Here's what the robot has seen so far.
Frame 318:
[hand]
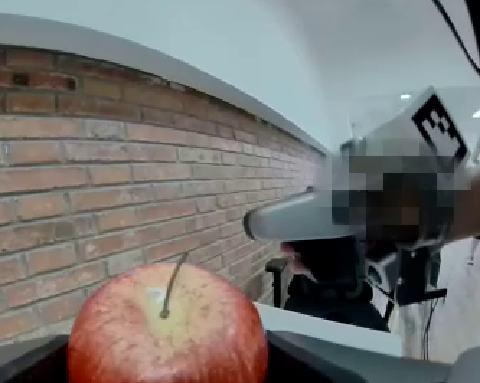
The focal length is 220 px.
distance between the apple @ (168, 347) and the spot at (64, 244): 46.5 centimetres
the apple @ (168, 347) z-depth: 4.5 centimetres
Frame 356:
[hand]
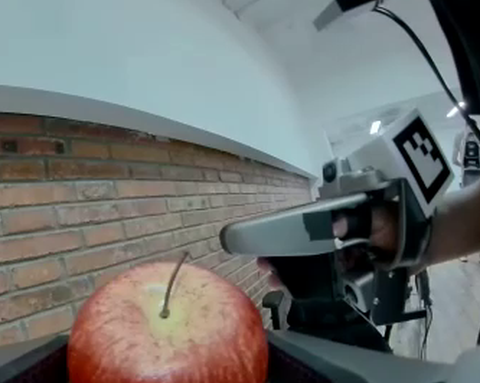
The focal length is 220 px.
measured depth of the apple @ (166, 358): 4.2 centimetres
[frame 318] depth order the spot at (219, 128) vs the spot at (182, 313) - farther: The spot at (219, 128)
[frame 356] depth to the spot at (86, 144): 46.6 centimetres
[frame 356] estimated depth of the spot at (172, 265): 7.4 centimetres
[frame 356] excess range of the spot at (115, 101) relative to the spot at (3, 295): 21.4 centimetres
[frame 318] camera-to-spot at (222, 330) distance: 5.6 centimetres
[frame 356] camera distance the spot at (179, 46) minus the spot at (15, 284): 49.9 centimetres
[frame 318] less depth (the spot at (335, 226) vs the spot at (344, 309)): The spot at (335, 226)
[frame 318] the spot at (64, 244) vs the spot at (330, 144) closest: The spot at (64, 244)
